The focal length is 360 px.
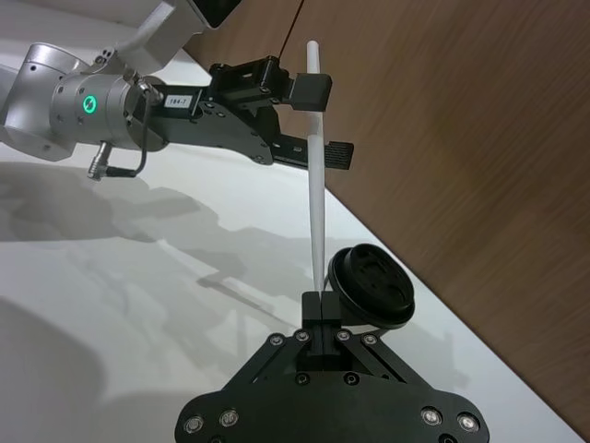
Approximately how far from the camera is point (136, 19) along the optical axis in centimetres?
81.9

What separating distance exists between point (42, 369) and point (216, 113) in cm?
22.7

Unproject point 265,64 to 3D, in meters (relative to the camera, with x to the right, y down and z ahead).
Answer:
(-0.020, -0.104, 0.238)

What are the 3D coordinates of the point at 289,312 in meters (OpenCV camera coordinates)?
(-0.008, 0.100, 0.398)

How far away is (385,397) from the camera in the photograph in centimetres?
10.7

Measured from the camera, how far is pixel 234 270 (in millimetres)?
408

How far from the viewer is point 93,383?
0.881 feet

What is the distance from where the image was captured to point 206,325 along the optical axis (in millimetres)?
344

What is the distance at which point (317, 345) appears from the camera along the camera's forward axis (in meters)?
0.149

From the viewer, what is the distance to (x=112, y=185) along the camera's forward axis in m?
0.422

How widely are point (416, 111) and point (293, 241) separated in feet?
0.837

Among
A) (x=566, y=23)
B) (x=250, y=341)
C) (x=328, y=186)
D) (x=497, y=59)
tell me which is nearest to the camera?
(x=250, y=341)

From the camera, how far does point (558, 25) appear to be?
1.287 ft

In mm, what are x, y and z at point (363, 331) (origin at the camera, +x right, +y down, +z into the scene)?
(59, 97, 318)

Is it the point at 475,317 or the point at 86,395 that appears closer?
the point at 86,395

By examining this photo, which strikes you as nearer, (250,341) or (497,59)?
(250,341)

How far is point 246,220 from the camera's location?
1.586 feet

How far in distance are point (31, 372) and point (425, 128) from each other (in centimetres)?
51.1

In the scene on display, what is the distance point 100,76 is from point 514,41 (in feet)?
1.456

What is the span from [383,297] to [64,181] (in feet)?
1.175

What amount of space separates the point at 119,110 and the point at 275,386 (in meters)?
0.239

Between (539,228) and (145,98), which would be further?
(539,228)

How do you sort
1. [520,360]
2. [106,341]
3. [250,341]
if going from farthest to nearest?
[520,360] > [250,341] > [106,341]
